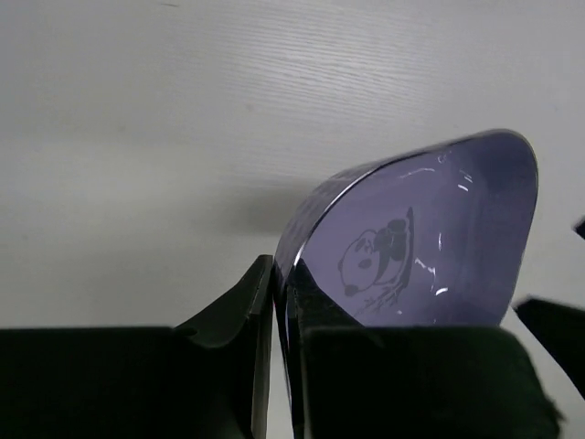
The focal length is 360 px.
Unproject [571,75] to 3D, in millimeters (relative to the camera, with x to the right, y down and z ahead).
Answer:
(245, -132, 313)

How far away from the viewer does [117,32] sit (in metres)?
0.23

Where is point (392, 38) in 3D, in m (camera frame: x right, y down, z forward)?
(0.074, -0.142, 0.271)

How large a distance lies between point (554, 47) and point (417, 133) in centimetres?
14.4

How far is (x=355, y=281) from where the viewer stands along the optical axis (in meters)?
0.18

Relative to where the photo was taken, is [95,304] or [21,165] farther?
[95,304]

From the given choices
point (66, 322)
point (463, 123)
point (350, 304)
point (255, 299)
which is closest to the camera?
point (255, 299)

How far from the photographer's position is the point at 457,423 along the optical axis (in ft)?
0.09

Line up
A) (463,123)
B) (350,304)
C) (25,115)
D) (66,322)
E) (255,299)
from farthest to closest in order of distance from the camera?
1. (463,123)
2. (66,322)
3. (25,115)
4. (350,304)
5. (255,299)

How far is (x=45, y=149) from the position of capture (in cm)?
23.6

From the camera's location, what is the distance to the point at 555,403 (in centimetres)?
40.5

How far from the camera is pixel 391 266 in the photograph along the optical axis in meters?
0.19

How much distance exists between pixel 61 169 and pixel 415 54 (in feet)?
0.90

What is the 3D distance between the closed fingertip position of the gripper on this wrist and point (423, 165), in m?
0.09

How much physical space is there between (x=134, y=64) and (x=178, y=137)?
0.05 metres

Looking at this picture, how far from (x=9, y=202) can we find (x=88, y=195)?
49mm

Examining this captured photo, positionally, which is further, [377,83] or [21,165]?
[377,83]

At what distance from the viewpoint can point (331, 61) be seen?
265mm

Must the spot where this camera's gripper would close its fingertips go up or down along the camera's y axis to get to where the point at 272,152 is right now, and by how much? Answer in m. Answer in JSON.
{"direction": "up", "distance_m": 0.071}

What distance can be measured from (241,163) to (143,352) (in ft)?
0.80

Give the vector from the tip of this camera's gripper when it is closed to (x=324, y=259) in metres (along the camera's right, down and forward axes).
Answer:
(0.020, 0.000, 0.018)

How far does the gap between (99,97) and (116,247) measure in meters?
0.10

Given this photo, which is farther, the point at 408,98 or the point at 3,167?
the point at 408,98

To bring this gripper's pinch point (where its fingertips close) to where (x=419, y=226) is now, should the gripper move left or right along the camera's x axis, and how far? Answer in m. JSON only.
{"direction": "right", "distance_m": 0.069}

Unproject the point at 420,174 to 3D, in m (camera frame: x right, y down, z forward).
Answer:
(0.061, -0.025, 0.175)

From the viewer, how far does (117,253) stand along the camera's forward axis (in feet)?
0.86

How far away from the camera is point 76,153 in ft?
0.79
